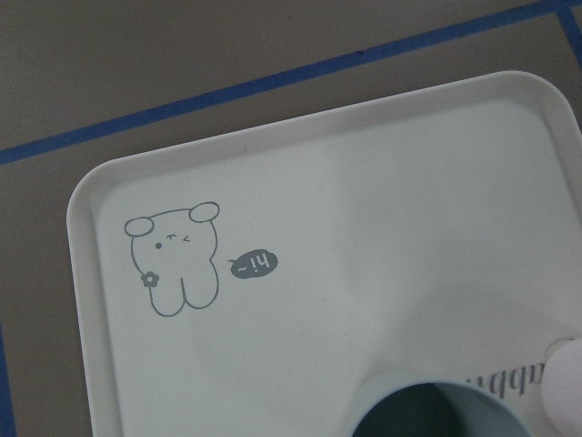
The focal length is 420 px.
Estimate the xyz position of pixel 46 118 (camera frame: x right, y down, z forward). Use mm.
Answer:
(-163, -68, 281)

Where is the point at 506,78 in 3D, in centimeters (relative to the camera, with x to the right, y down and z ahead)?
(13.1, -8.7, 25.7)

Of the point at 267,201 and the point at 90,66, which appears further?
the point at 90,66

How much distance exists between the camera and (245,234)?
25.8 cm

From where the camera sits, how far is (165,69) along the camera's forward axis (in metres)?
0.28

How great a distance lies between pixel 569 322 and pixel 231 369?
0.19 meters

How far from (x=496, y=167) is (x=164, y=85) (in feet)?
0.72

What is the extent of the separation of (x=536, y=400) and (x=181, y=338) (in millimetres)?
203

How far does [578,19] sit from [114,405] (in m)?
0.38

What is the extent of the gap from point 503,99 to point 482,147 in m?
0.03

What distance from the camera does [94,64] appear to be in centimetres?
28.6

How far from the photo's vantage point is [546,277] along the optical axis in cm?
24.3

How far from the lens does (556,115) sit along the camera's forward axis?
0.26 meters

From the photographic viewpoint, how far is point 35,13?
295 mm

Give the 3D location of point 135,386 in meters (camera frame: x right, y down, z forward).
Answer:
(-0.090, 0.096, 0.246)

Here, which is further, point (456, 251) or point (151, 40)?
point (151, 40)

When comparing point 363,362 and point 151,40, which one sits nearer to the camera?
point 363,362

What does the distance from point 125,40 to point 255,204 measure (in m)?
0.15

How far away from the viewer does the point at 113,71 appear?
28.4 centimetres

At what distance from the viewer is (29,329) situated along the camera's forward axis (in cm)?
25.7

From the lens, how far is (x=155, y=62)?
28.4 centimetres
